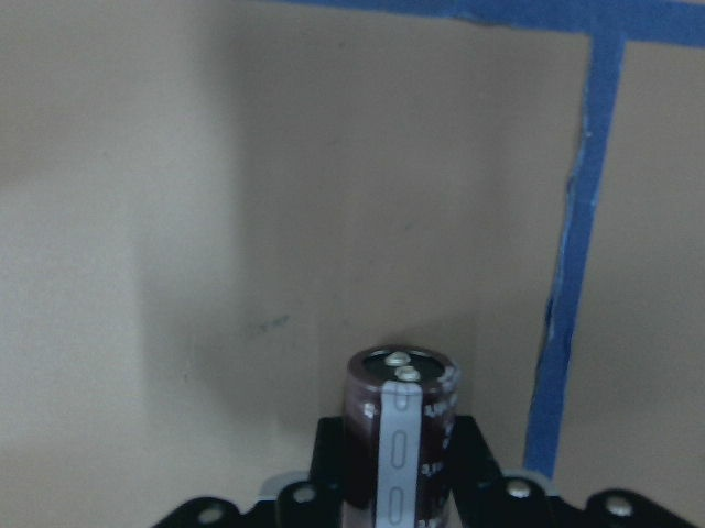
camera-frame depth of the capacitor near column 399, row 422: 12cm
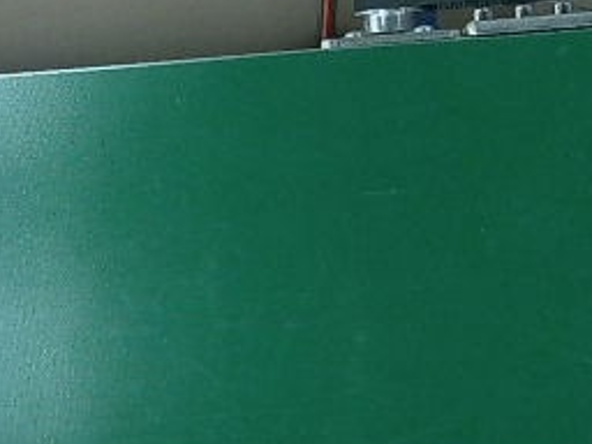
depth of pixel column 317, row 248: 38cm
